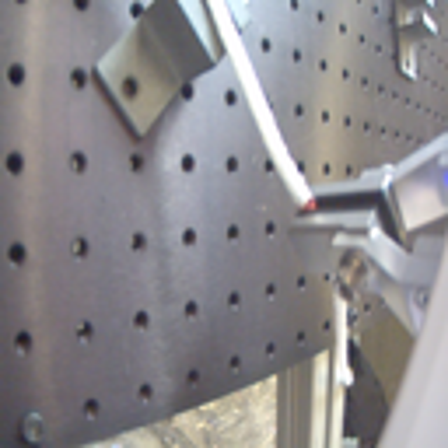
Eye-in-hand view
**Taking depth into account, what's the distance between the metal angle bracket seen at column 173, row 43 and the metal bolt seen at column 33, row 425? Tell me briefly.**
Looks like 125 mm.

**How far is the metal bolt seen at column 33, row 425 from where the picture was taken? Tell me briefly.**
Roughly 118 mm from the viewpoint.

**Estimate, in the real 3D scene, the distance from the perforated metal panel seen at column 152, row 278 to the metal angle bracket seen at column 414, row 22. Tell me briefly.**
Around 264 mm.

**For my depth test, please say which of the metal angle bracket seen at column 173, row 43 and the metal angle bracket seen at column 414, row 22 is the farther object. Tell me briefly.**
Farther: the metal angle bracket seen at column 414, row 22

